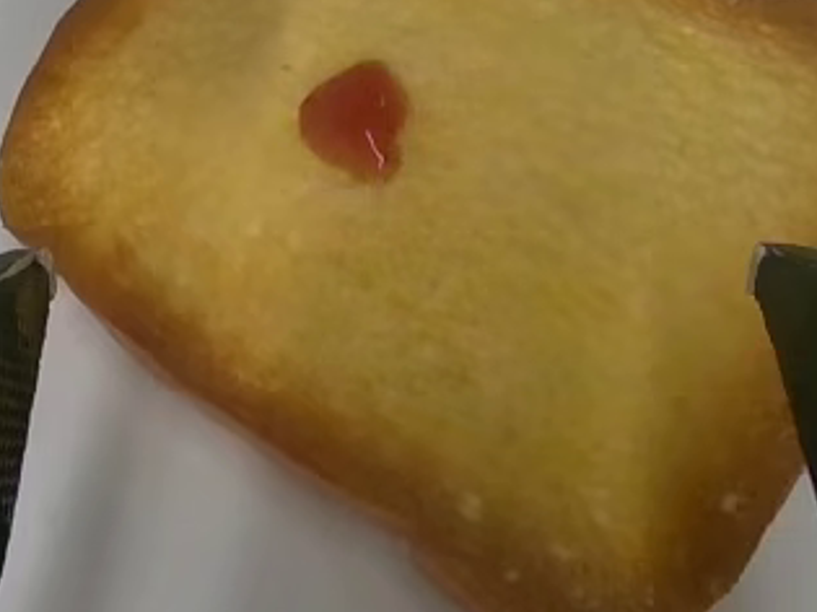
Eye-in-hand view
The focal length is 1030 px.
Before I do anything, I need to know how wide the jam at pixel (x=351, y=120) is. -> 1.7 cm, roughly.
